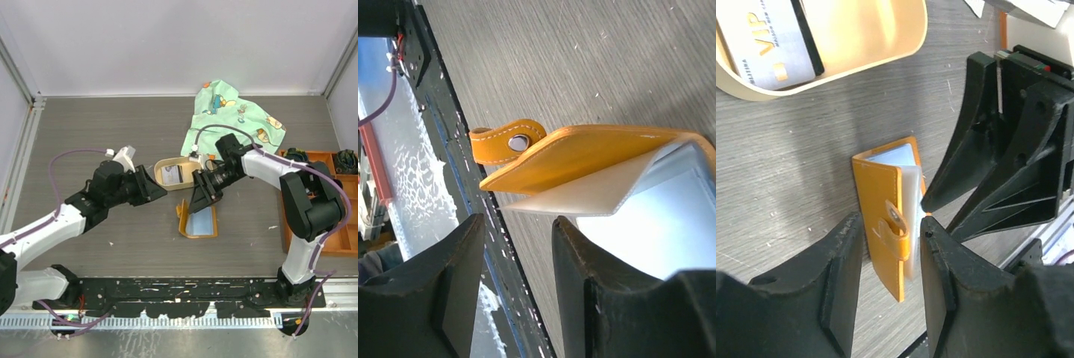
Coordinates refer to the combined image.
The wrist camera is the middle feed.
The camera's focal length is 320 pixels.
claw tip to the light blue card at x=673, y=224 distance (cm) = 8.6
